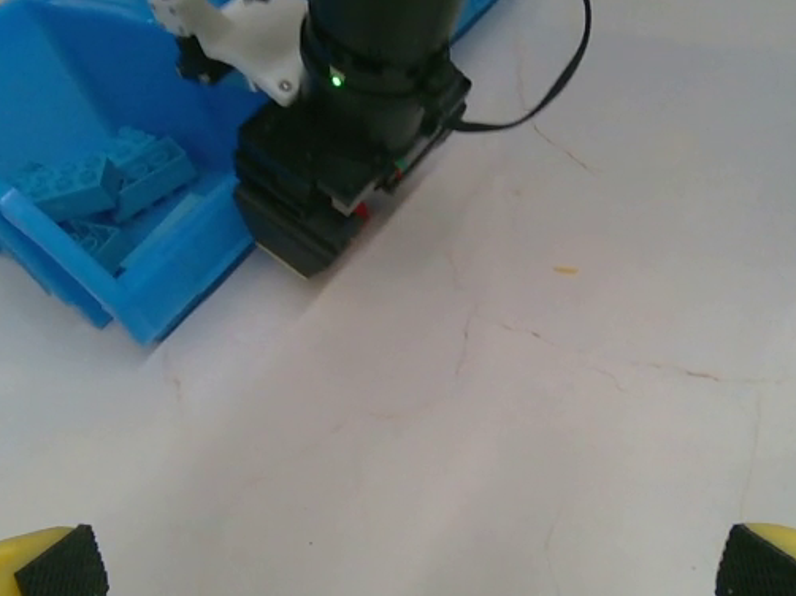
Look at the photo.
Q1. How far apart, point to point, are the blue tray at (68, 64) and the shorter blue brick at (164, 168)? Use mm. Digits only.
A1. 116

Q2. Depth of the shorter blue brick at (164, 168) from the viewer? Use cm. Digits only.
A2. 41.5

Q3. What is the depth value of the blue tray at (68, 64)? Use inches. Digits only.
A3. 17.3

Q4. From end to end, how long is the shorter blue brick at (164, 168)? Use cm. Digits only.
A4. 5.1

